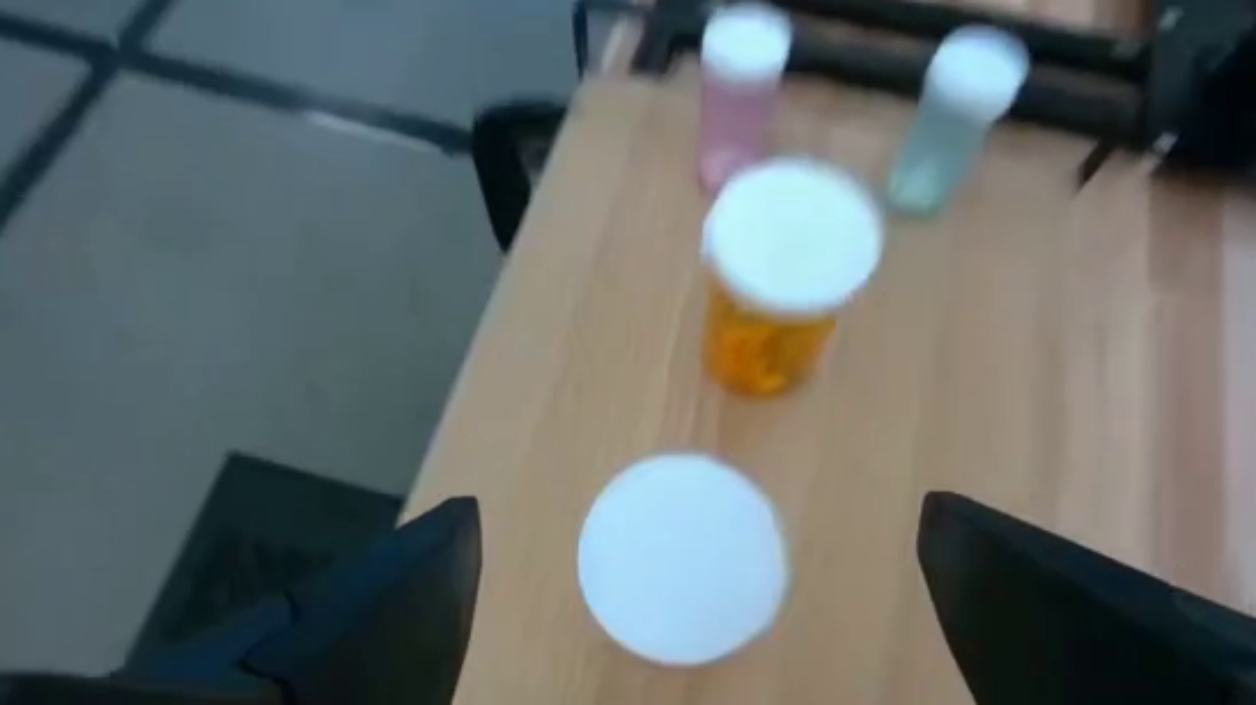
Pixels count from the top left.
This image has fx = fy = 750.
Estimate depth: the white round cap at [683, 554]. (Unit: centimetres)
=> ~15.5 cm
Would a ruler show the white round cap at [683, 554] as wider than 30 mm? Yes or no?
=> yes
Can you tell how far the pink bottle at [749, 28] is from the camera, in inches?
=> ~8.8 in
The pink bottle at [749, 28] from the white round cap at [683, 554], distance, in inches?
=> ~6.4 in
